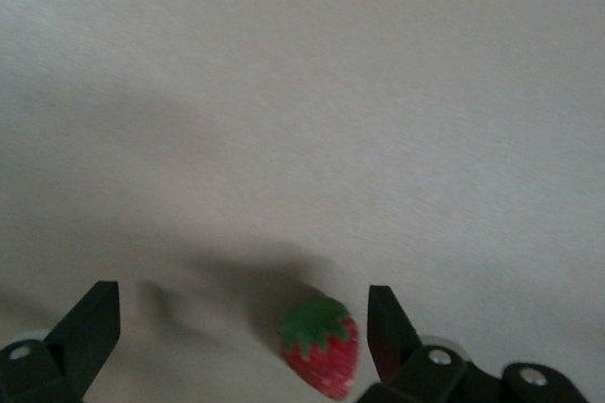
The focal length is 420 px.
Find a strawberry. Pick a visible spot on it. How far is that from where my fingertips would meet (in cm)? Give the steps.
Where the fingertips would meet: at (244, 308), depth ~ 16.4 cm
Strawberry: at (319, 329), depth ~ 15.0 cm
Ahead = object depth - fingertip depth = 15.0 - 16.4 = -1.4 cm
Right of the fingertips ~ 2.8 cm
Down from the fingertips ~ 0.2 cm
Straight-line distance = sqrt(ahead**2 + right**2 + down**2) = sqrt((-1.4)**2 + 2.8**2 + 0.2**2) = 3.1 cm
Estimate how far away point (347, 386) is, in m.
0.150
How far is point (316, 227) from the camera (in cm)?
17.2
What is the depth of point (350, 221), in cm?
17.4
